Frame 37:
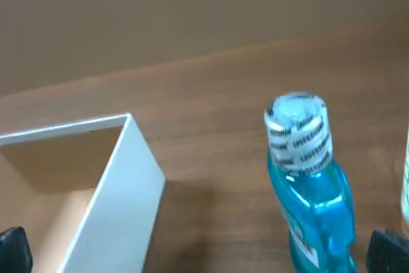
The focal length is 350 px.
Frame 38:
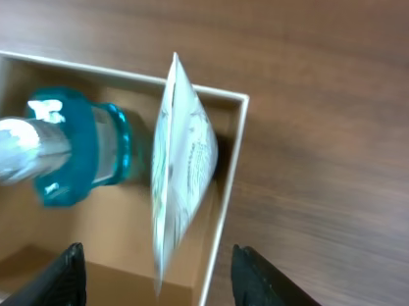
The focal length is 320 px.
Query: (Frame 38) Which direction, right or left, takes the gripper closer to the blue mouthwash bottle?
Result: left
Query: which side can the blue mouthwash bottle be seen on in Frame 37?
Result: right
